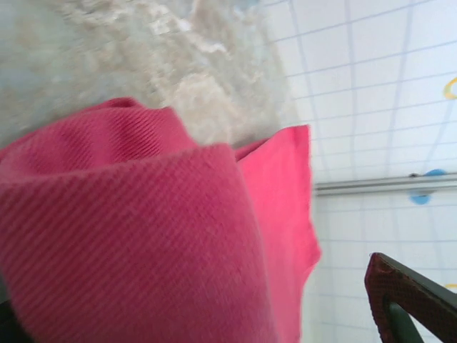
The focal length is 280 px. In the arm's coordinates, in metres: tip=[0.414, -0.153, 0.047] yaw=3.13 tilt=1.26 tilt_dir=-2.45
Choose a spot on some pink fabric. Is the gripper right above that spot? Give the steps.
Pink fabric: at (133, 241)
Going straight down, the gripper lands at: (123, 263)
Gap right in the image ≈ -0.038 m (measured in the arm's xy plane; from this camera angle, the point appears right of the landing spot)
Gap up in the image ≈ 0.012 m
Image right, in the arm's axes = (cos(yaw), sin(yaw)) = (cos(3.13), sin(3.13)) = (-1.000, 0.012)
Image up, in the arm's axes = (-sin(yaw), cos(yaw)) = (-0.012, -1.000)
Move = gap right × image right + gap up × image up = -0.038 × (-1.000, 0.012) + 0.012 × (-0.012, -1.000) = (0.038, -0.012) m
Goal = tip + move = (0.414, -0.153) + (0.038, -0.012) = (0.452, -0.165) m
Distance to move = √(0.038² + (-0.012)²) = 0.040 m
Lined up (within 0.02 m)? 0.040 ≥ 0.02, so no
